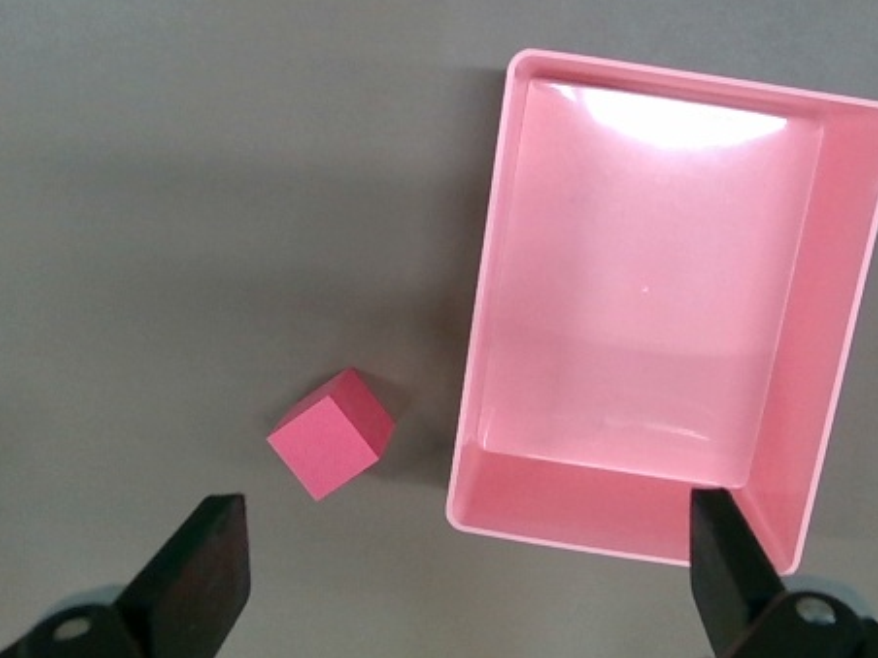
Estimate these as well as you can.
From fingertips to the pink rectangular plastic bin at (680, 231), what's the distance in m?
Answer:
~0.422 m.
